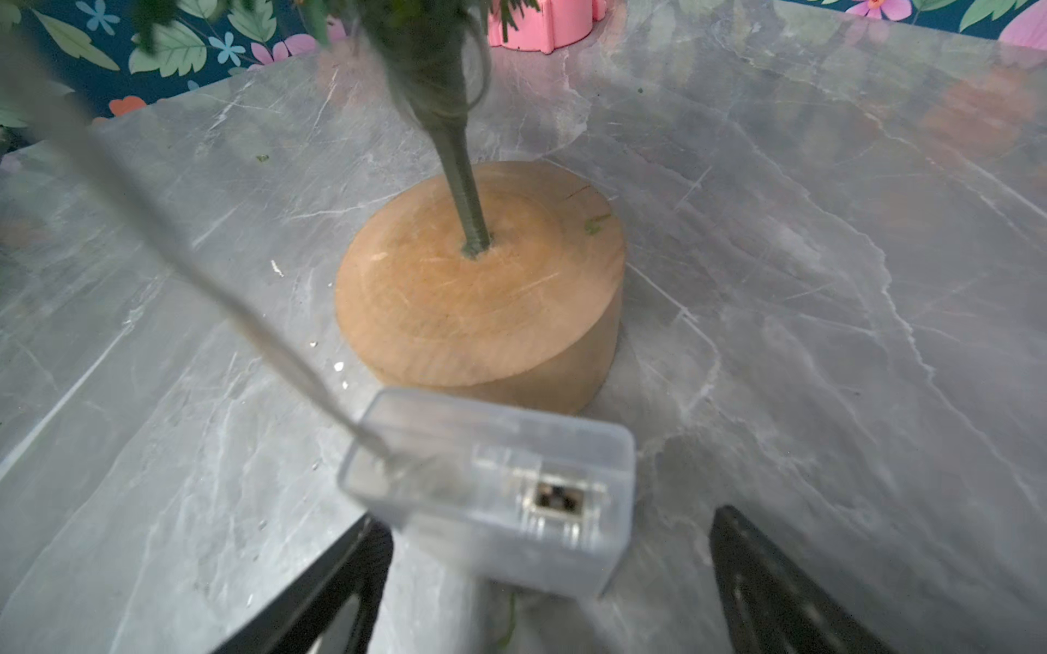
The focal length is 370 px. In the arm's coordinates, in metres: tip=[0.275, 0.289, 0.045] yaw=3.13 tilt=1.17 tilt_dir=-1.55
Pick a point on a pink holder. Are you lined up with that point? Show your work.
Pink holder: at (558, 25)
Going straight down, the gripper lands at: (550, 554)
Gap right in the image ≈ 0.014 m
Gap up in the image ≈ 0.413 m
Image right, in the arm's axes = (cos(yaw), sin(yaw)) = (cos(3.13), sin(3.13)) = (-1.000, 0.012)
Image up, in the arm's axes = (-sin(yaw), cos(yaw)) = (-0.012, -1.000)
Move = gap right × image right + gap up × image up = 0.014 × (-1.000, 0.012) + 0.413 × (-0.012, -1.000) = (-0.019, -0.413) m
Target = tip + move = (0.275, 0.289) + (-0.019, -0.413) = (0.256, -0.124) m
Length of the move = √((-0.019)² + (-0.413)²) = 0.413 m
Lined up (within 0.02 m)? 0.413 ≥ 0.02, so no
